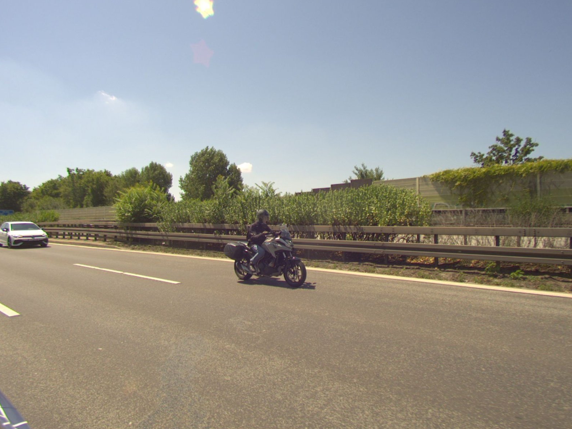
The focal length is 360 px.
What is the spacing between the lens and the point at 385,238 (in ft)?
32.9

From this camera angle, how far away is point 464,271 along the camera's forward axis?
8751 mm

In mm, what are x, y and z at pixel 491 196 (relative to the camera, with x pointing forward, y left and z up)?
(26285, -14764, 1279)

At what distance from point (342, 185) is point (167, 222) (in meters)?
23.2

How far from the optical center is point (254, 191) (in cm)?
1388

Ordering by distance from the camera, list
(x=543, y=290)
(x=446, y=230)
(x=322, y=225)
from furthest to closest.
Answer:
(x=322, y=225) > (x=446, y=230) > (x=543, y=290)

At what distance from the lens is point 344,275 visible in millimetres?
9666

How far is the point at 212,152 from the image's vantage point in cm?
6178

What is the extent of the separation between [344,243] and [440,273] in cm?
288

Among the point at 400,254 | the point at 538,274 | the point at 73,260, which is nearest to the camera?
the point at 538,274

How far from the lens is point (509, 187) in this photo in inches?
1009

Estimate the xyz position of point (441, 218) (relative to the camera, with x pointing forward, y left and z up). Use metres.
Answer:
(10.86, -4.61, -0.11)

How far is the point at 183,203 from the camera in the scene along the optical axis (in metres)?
17.4

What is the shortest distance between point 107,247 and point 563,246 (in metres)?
19.3

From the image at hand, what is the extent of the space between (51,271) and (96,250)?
903cm

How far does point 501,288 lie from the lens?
24.9ft

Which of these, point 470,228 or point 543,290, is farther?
point 470,228

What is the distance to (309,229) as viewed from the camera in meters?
11.4

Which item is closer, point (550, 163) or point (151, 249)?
point (151, 249)

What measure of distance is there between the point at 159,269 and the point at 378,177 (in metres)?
26.6

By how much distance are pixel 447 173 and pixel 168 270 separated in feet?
78.9

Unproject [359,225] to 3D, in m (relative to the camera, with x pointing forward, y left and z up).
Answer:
(10.45, -2.10, -0.31)

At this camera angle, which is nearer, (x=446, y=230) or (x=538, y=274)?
(x=538, y=274)
